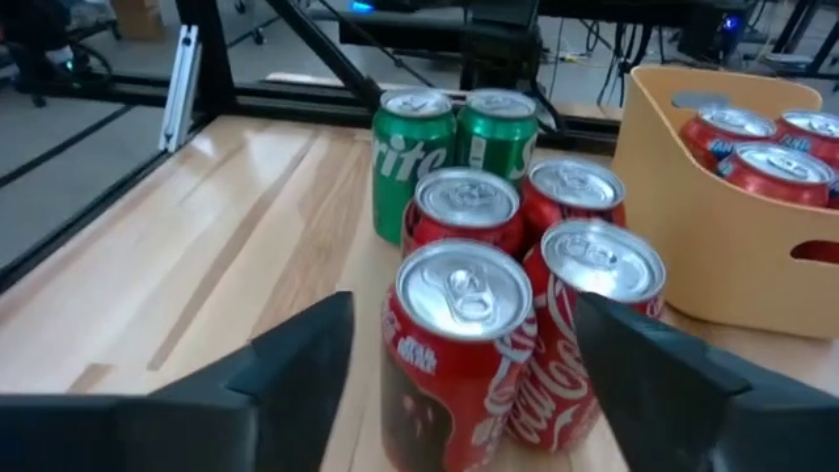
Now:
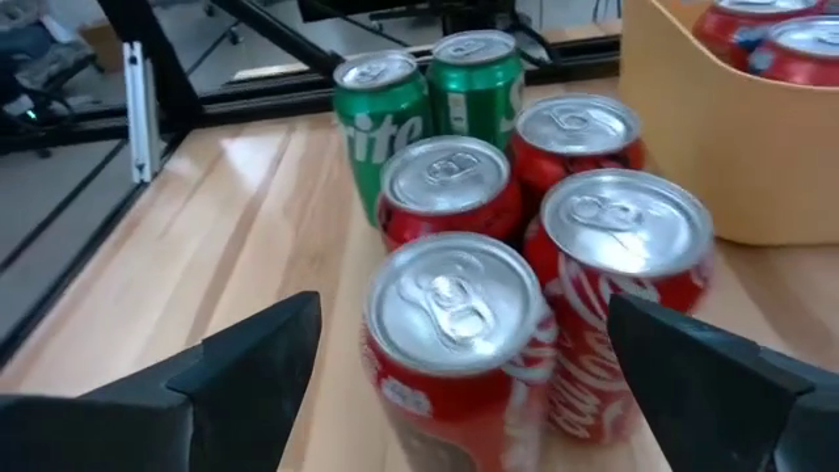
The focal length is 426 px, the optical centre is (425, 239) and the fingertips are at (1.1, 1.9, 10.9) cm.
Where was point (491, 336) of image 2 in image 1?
[491, 320]
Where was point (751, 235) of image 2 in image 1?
[699, 309]
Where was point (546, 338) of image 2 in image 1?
[530, 332]
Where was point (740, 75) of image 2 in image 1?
[709, 175]
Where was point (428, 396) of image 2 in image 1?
[436, 355]
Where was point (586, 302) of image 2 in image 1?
[563, 314]
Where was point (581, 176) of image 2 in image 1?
[575, 222]
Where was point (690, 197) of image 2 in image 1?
[654, 254]
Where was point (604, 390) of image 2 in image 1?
[561, 396]
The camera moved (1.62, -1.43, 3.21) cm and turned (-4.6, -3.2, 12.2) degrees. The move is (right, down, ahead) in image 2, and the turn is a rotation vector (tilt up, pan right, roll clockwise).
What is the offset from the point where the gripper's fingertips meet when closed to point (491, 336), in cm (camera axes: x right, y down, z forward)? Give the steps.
Match in image 1: (491, 320)
Lens distortion: small
Without the rotation = (491, 320) rotated by (4.6, 3.2, -12.2) degrees = (527, 268)
Disparity in y = 268 - 336 = -68 px
Pixels from centre = 268 - 239 = 29 px
Depth = (focal length × move down - pixels from centre × move ahead) / disparity = (426 × (-1.43) - 29 × 3.21) / (-68) = (-609.18 - 93.09) / (-68) = -702.27 / (-68) = 10.3 cm
Right of the camera = (x - centre x) × depth / focal length = (491 - 425) × 10.3 / 426 = 1.6 cm
Down from the camera = (y - centre y) × depth / focal length = (336 - 239) × 10.3 / 426 = 2.3 cm
Offset = (right, down, depth) - fingertips = (1.6, 2.3, 10.3) - (1.1, 1.9, 10.9) = (0.5, 0.4, -0.6) cm
Would closing now pinch that exact spot? yes
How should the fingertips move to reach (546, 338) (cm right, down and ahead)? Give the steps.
Match in image 1: (530, 332)
Lens distortion: small
Without the rotation = (530, 332) rotated by (4.6, 3.2, -12.2) degrees = (568, 271)
Disparity in y = 271 - 338 = -67 px
Pixels from centre = 271 - 239 = 32 px
Depth = (focal length × move down - pixels from centre × move ahead) / disparity = (426 × (-1.43) - 32 × 3.21) / (-67) = (-609.18 - 102.72) / (-67) = -711.9 / (-67) = 10.6 cm
Right of the camera = (x - centre x) × depth / focal length = (546 - 425) × 10.6 / 426 = 3.0 cm
Down from the camera = (y - centre y) × depth / focal length = (338 - 239) × 10.6 / 426 = 2.5 cm
Offset = (right, down, depth) - fingertips = (3.0, 2.5, 10.6) - (1.1, 1.9, 10.9) = (1.9, 0.6, -0.3) cm
Would closing now pinch that exact spot? yes
